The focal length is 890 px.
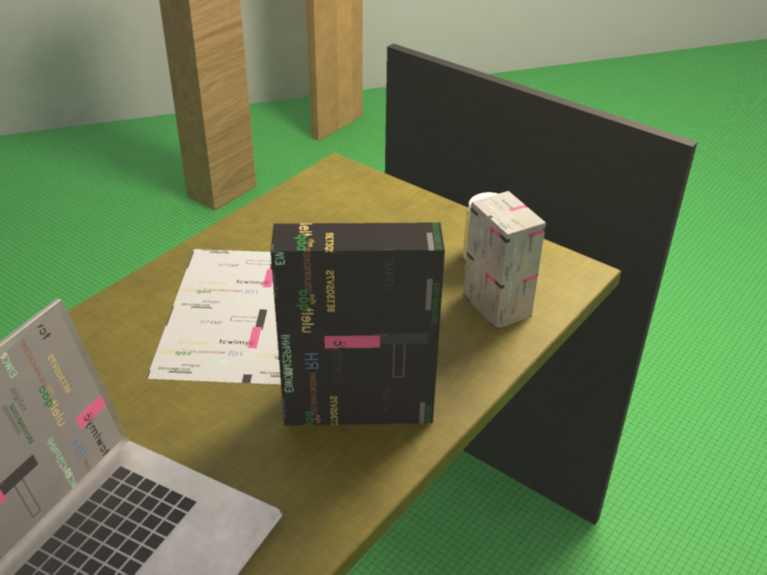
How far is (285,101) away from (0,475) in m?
2.852

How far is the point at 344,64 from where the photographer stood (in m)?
3.314

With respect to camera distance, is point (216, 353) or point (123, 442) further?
point (216, 353)

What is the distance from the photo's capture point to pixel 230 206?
3.011 metres

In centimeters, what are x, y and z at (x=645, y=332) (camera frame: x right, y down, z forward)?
(48.4, 8.2, 165.3)

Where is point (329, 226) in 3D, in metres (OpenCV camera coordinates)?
(-0.060, -0.068, 1.003)

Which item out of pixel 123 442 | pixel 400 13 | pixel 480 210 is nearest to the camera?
pixel 123 442

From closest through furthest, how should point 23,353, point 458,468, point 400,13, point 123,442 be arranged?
point 23,353 < point 123,442 < point 458,468 < point 400,13

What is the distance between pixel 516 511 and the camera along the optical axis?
2031 millimetres

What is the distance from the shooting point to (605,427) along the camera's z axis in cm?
183.4

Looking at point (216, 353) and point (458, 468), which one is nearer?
point (216, 353)

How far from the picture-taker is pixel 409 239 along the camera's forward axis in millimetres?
984

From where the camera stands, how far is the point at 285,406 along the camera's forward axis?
110.9cm

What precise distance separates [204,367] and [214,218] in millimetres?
1801

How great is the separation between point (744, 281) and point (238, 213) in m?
1.810

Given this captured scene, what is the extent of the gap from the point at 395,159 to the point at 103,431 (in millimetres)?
959

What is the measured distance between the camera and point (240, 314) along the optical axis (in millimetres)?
1303

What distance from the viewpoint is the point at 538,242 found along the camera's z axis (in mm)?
1220

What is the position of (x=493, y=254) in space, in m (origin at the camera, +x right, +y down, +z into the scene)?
(0.152, -0.046, 1.228)

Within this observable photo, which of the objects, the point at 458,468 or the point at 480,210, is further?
the point at 458,468

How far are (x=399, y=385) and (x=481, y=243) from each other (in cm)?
26.7

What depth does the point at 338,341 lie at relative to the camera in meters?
1.047

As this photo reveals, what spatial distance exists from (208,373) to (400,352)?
0.295 m
